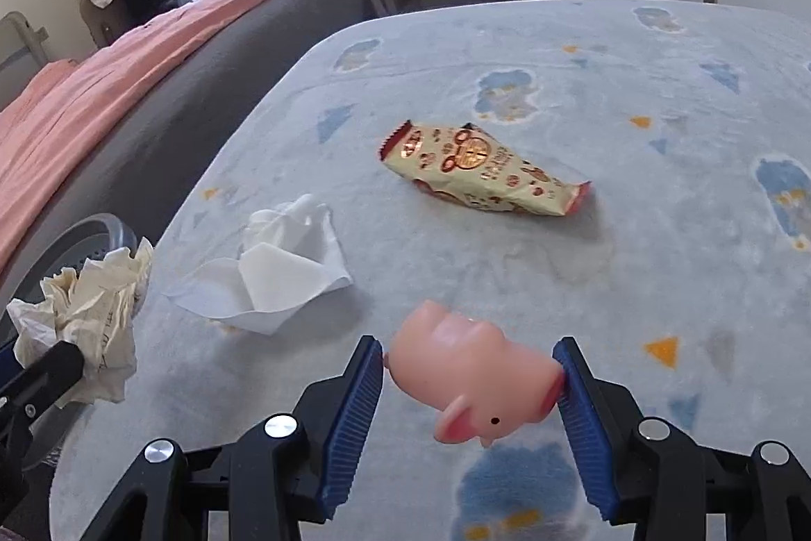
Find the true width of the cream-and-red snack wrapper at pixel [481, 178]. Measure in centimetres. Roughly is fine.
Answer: about 4 centimetres
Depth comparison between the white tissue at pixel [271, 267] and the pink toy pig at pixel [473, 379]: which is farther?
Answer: the white tissue
